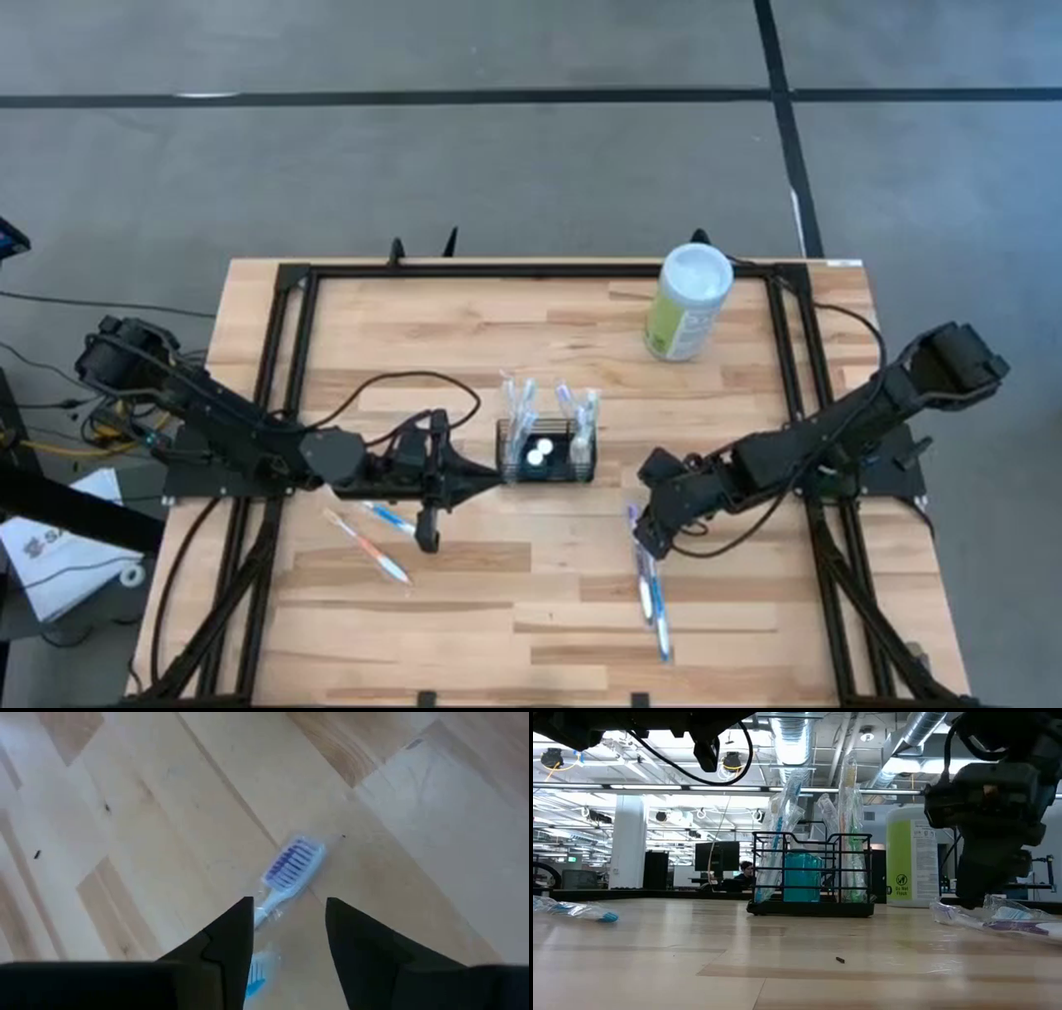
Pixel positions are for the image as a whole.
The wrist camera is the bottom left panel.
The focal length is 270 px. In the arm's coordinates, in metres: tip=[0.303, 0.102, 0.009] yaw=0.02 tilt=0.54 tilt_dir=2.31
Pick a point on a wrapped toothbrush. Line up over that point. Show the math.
Wrapped toothbrush: pixel (285, 871)
Going straight down, the gripper lands at: (302, 902)
Error right in the image ≈ -0.008 m
Error up in the image ≈ 0.014 m
Image right, in the arm's axes = (cos(yaw), sin(yaw)) = (cos(0.02), sin(0.02)) = (1.000, 0.020)
Image up, in the arm's axes = (-sin(yaw), cos(yaw)) = (-0.020, 1.000)
Move = error right * image right + error up * image up = -0.008 * (1.000, 0.020) + 0.014 * (-0.020, 1.000) = (-0.008, 0.014) m
New position = tip + move = (0.303, 0.102) + (-0.008, 0.014) = (0.295, 0.116) m
Length of the move = sqrt((-0.008)^2 + 0.014^2) = 0.016 m
Lined up before moving (within 0.02 m)? 0.016 < 0.02, so yes
